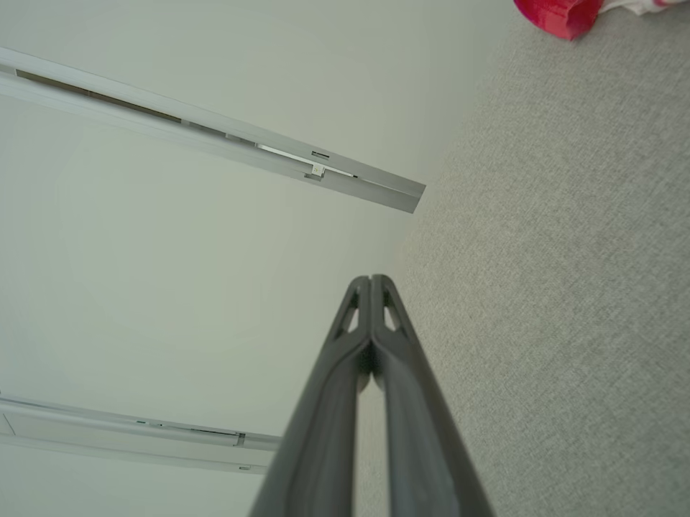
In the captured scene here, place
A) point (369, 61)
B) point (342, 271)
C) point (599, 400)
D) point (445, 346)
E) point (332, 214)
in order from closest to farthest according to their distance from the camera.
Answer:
point (599, 400) → point (445, 346) → point (369, 61) → point (332, 214) → point (342, 271)

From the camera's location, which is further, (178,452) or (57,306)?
(178,452)

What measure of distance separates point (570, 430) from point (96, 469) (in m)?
1.510

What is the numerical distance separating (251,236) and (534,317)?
2.368 ft

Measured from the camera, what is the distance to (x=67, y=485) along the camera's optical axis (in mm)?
1199

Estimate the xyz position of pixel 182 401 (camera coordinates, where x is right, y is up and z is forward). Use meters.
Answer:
(-0.535, -0.475, 1.188)

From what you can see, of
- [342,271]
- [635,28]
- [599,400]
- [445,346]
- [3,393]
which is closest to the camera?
[599,400]

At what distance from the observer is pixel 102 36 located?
60.8 centimetres

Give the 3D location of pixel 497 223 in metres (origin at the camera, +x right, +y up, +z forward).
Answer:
(0.112, 0.025, 0.254)

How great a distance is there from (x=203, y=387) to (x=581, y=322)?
1191mm

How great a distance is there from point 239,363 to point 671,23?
1.128 m

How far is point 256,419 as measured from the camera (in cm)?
125.1

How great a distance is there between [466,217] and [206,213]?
2.147ft

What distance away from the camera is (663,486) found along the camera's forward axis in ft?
0.403

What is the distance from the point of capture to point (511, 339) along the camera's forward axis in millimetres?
212

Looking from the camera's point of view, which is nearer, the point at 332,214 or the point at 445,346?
the point at 445,346

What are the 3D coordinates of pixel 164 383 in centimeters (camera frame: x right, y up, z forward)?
(-56.5, -39.5, 113.6)

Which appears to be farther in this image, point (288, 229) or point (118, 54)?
point (288, 229)

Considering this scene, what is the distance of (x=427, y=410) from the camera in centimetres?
6.2

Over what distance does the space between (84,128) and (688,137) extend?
0.888 meters

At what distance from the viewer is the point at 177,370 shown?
110.1 cm

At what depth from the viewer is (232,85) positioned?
648mm

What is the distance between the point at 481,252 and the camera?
10.41 inches
